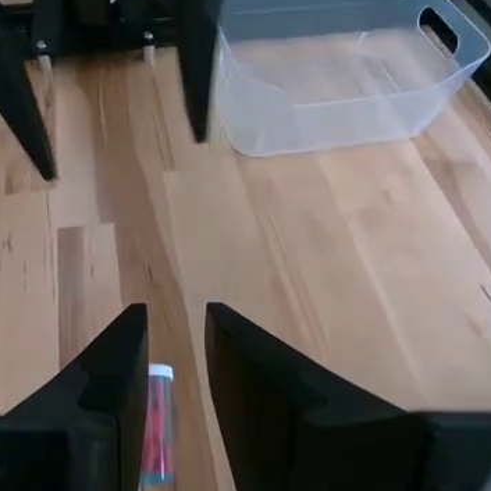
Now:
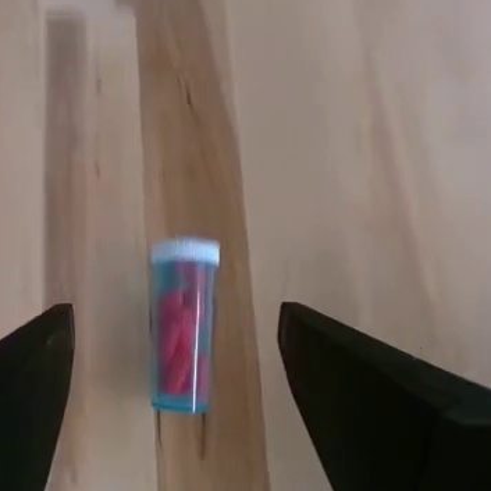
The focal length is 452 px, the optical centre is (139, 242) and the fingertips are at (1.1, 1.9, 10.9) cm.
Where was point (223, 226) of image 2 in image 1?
[176, 354]
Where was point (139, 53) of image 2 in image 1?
[117, 248]
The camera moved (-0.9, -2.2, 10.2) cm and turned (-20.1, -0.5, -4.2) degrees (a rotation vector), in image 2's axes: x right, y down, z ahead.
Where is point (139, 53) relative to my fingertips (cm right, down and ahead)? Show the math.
In image 1: (117, 248)
Lens distortion: small
With the camera's turn undone = (117, 248) rotated by (20.1, 0.5, 4.2) degrees = (125, 82)
Disparity in y = 82 - 53 = 29 px
Pixels from centre = 82 - 242 = -160 px
Depth = (focal length * move down - pixels from centre * move ahead) / disparity = (452 * (-2.2) - (-160) * 10.2) / 29 = (-994.4 - (-1632)) / 29 = 637.6 / 29 = 22.0 cm
Right of the camera = (x - centre x) * depth / focal length = (139 - 139) * 22.0 / 452 = 0.0 cm
Down from the camera = (y - centre y) * depth / focal length = (53 - 242) * 22.0 / 452 = -9.2 cm
From the fingertips = (right, down, depth) - fingertips = (0.0, -9.2, 22.0) - (1.1, 1.9, 10.9) = (-1.1, -11.1, 11.1) cm
Between the fingers? no
